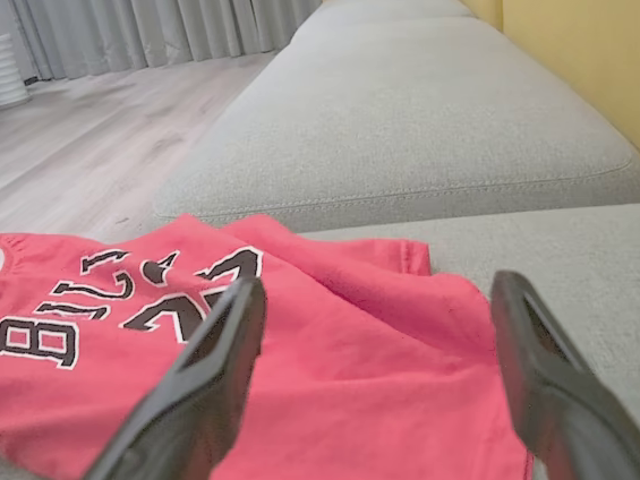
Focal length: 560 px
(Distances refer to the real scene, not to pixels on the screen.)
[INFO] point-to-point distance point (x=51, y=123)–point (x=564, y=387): 286 cm
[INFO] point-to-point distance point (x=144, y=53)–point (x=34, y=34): 67 cm
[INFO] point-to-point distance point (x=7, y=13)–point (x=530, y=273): 402 cm
